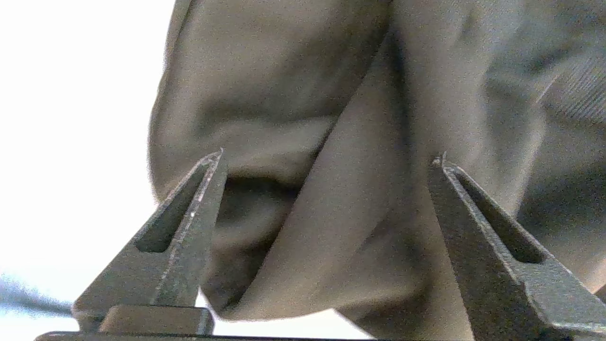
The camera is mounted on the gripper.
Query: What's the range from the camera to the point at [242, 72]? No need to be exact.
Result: 17 cm.
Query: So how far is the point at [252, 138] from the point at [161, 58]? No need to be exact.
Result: 6 cm.
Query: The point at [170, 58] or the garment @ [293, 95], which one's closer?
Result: The point at [170, 58].
